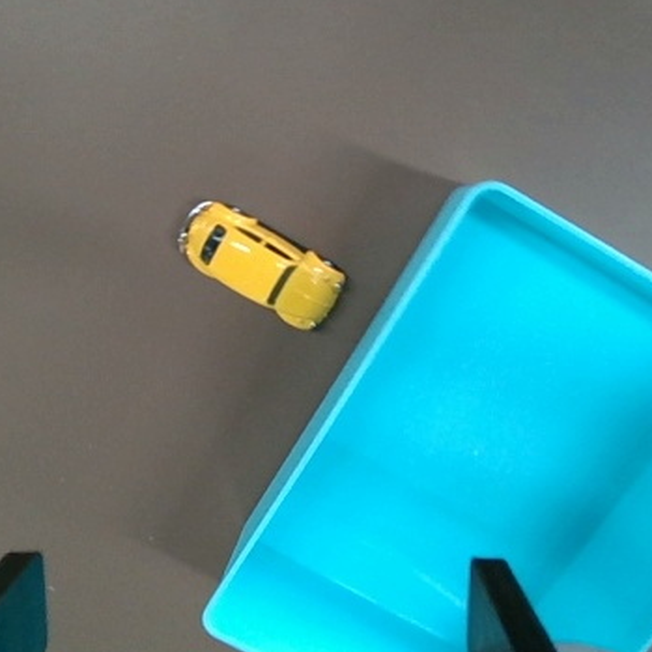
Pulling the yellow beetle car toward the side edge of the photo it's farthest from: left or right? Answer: right
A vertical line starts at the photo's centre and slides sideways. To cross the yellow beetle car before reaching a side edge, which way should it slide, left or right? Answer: left
